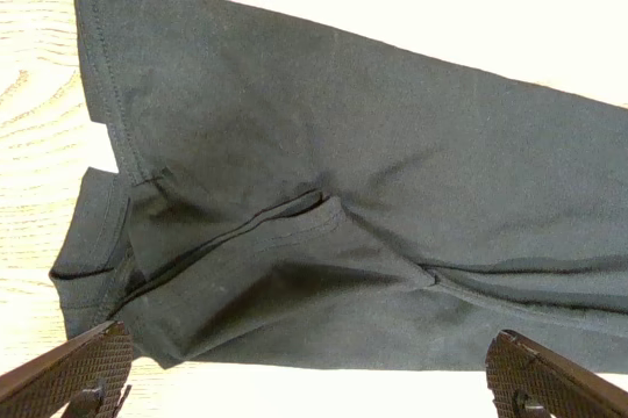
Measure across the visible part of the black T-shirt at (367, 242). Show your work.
True size ≈ 21.6 cm
Opposite edges: (366, 367), (370, 41)
Size in pixels = √((370 − 366)² + (367 − 41)²) = 326 px
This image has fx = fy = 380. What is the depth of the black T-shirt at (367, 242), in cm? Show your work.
Distance from the camera = focal length × true size / size in pixels = 380 × 21.6 / 326 = 25.2 cm
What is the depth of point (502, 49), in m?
0.235
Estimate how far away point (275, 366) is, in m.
0.266
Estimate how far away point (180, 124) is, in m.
0.231
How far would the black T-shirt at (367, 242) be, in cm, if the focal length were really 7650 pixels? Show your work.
Distance from the camera = focal length × true size / size in pixels = 7650 × 21.6 / 326 = 506.9 cm
